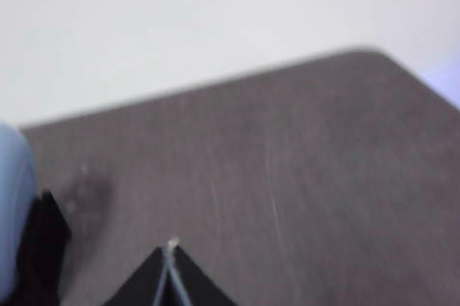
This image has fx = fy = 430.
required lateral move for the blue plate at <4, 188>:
Left.
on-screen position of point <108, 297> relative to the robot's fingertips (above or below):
Below.
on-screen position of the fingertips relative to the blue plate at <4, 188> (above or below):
Below.
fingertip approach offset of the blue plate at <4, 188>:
0.239 metres.
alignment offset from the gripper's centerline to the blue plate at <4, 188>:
Left by 0.145 metres, down by 0.080 metres.
